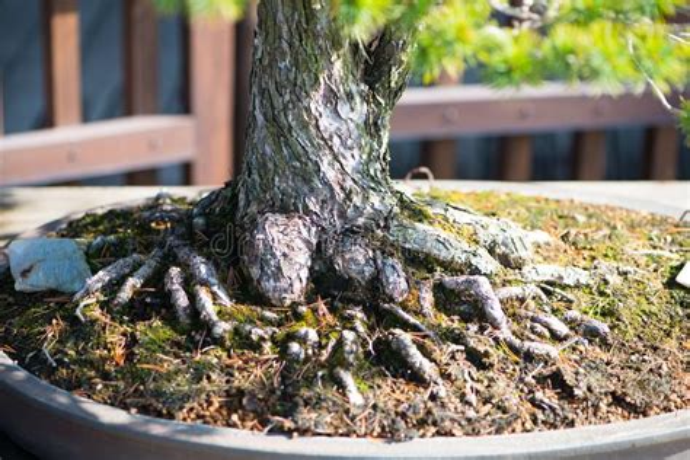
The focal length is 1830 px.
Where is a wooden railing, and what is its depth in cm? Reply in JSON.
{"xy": [529, 121], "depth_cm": 334.9}
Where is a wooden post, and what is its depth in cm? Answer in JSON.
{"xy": [213, 99], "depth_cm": 315.9}
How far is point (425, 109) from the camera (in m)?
3.24
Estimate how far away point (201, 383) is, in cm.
154.2
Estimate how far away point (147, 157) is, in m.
3.10
